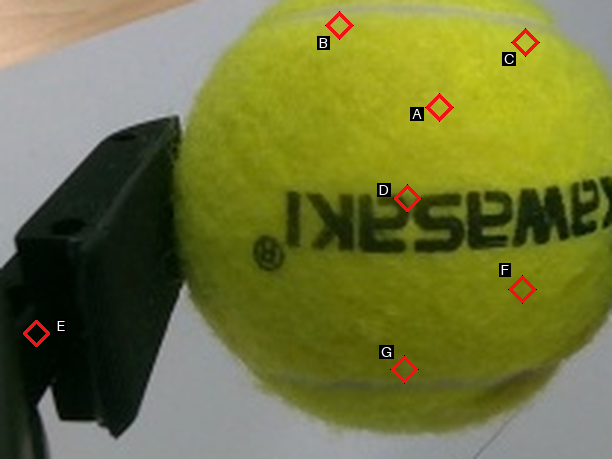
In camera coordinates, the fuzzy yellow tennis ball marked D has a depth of 61 mm.
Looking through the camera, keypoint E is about 75 mm away.
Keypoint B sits 67 mm from the camera.
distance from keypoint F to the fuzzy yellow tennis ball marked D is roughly 16 mm
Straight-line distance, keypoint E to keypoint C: 63 mm.
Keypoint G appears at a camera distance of 68 mm.
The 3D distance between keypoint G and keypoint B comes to 37 mm.
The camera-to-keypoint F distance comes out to 65 mm.
